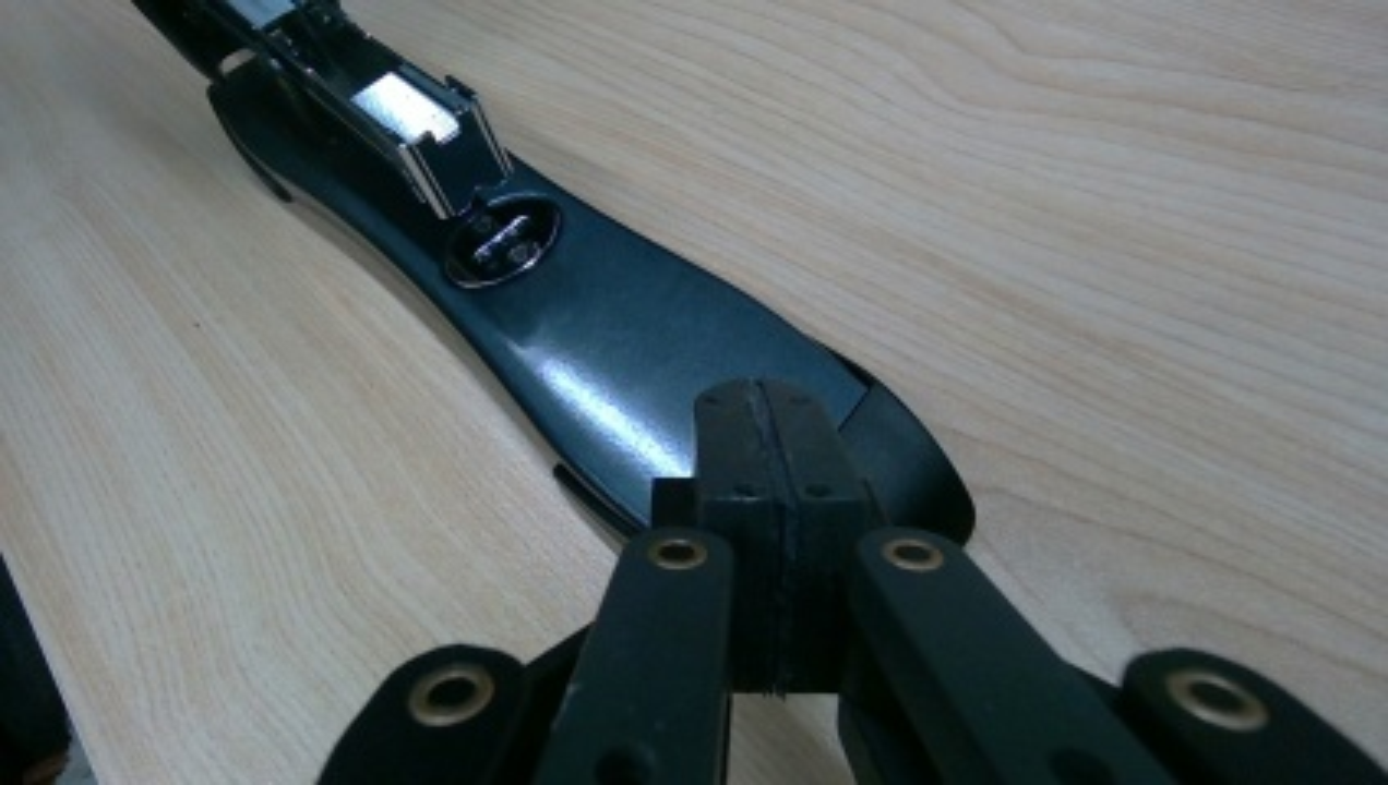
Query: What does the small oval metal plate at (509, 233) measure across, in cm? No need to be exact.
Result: 2
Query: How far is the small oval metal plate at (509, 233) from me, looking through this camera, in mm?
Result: 153
